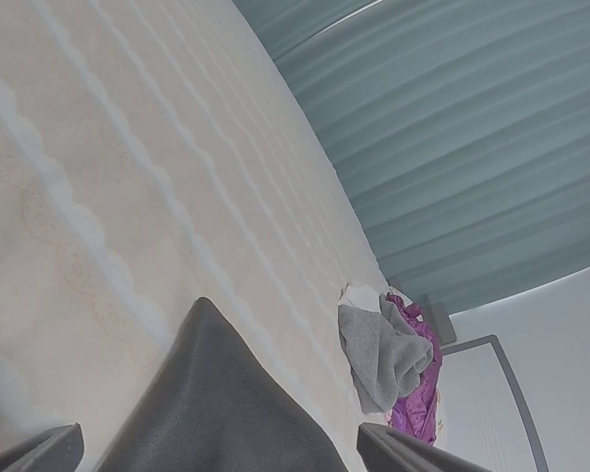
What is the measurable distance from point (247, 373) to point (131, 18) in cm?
35.3

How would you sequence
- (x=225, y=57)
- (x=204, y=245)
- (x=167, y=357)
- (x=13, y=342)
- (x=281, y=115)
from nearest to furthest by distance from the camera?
1. (x=13, y=342)
2. (x=167, y=357)
3. (x=204, y=245)
4. (x=225, y=57)
5. (x=281, y=115)

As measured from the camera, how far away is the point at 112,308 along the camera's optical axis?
0.12m

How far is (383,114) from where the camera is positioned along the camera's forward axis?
1455 millimetres

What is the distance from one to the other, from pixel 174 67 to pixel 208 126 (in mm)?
79

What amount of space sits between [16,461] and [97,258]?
99 millimetres

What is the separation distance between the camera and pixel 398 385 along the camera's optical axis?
427mm

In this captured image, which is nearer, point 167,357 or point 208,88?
point 167,357

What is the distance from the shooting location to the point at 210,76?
37.8cm

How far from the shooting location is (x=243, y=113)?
431 mm

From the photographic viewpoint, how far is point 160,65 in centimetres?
26.4

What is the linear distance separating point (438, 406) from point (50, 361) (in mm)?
1096

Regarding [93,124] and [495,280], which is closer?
[93,124]

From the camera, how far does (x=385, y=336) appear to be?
44.5 cm

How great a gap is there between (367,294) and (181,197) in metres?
0.41

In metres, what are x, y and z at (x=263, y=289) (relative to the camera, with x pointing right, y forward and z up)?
(-0.027, 0.265, -0.047)

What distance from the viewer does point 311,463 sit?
18.8cm

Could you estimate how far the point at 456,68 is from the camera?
131.1 cm

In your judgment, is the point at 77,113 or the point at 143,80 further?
the point at 143,80

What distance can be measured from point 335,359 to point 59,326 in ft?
1.12

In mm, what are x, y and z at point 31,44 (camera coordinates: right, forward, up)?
(-150, 127, 129)

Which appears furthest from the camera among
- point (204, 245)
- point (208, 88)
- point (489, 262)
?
point (489, 262)

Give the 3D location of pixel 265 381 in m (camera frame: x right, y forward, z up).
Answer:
(-0.017, 0.187, -0.097)
